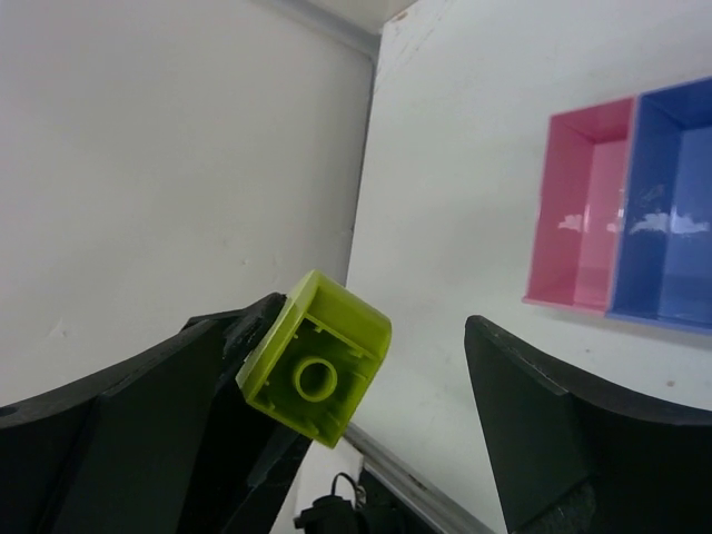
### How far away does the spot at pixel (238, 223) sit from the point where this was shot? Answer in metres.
0.761

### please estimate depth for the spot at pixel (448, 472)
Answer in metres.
0.534

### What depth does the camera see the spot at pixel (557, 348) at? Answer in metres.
0.428

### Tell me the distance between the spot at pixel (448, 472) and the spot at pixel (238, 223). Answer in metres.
0.510

